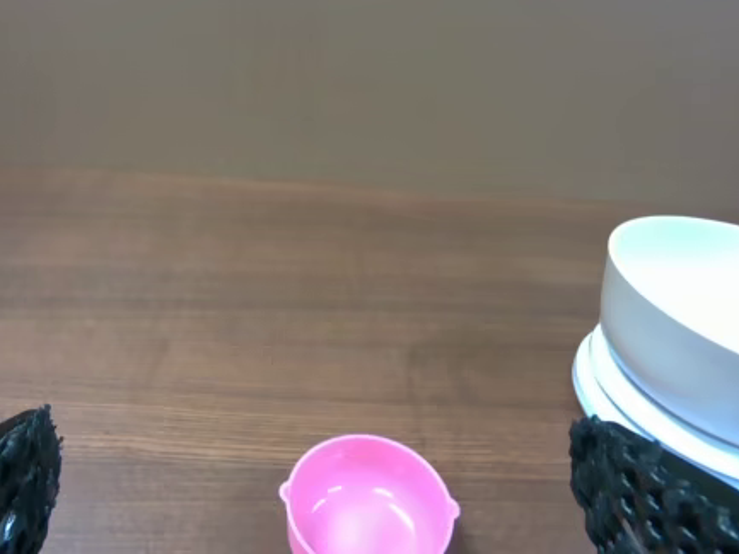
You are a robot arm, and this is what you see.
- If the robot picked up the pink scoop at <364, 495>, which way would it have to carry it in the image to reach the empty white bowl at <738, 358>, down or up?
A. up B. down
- A
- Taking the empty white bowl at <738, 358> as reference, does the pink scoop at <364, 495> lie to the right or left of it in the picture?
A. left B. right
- A
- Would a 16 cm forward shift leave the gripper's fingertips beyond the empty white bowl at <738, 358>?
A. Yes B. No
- A
